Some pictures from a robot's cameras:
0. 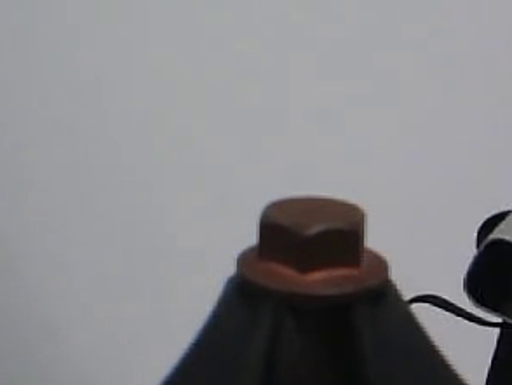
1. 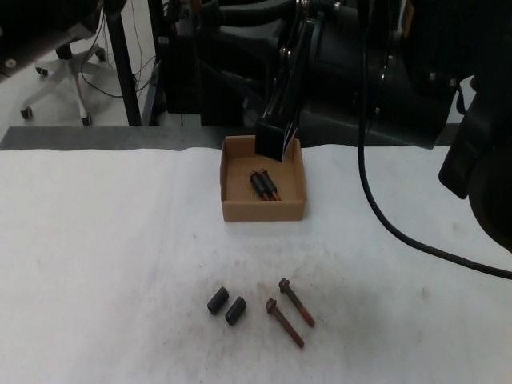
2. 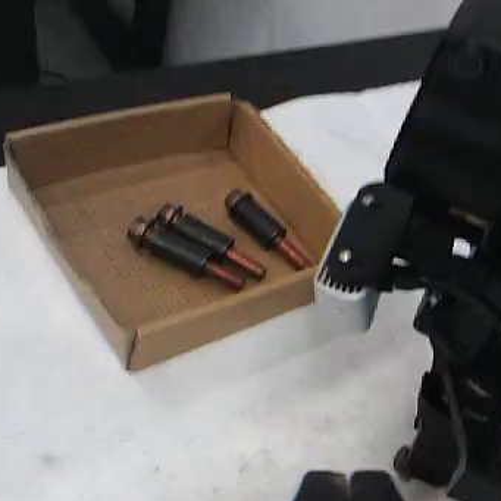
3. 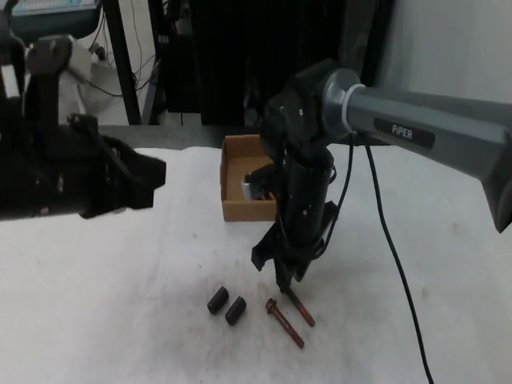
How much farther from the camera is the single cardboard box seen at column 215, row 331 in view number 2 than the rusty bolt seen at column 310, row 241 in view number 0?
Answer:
11.8 in
